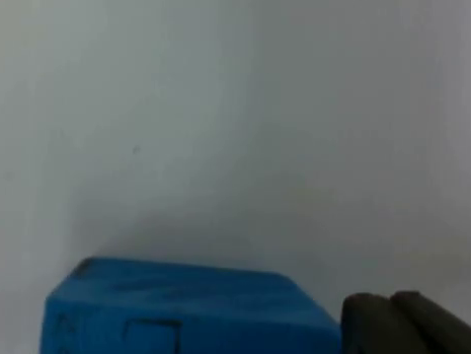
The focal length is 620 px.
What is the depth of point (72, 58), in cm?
15.6
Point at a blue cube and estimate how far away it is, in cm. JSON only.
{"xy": [136, 329], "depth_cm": 10.1}
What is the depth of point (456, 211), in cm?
14.9
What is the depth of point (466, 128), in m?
0.15
